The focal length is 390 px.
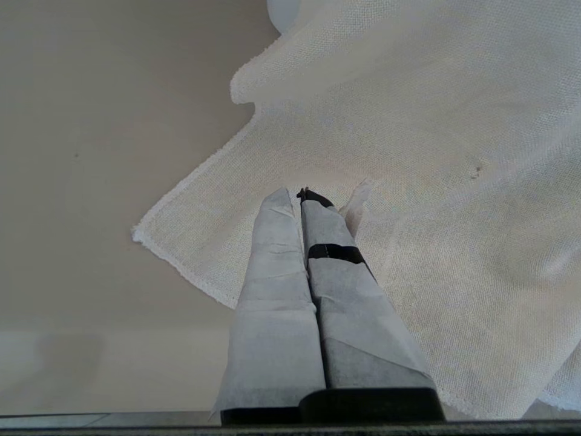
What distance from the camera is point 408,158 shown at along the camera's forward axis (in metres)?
0.210

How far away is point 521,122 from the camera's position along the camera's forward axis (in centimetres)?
17.4

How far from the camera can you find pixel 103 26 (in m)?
0.240

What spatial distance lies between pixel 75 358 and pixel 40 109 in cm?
15.6

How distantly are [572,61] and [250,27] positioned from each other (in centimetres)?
17.1

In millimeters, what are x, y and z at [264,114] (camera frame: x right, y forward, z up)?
(-16, 233, 62)

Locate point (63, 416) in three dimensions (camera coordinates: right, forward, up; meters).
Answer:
(-0.136, 0.223, -0.119)

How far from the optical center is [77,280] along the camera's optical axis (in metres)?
0.229

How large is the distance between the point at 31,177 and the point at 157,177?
7.9 centimetres

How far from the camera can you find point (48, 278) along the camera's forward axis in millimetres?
229

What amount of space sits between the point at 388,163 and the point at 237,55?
115 mm

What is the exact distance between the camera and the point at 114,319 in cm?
22.9

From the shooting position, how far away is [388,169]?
0.709ft

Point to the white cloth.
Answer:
(453, 182)

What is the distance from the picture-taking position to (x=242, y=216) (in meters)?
0.232
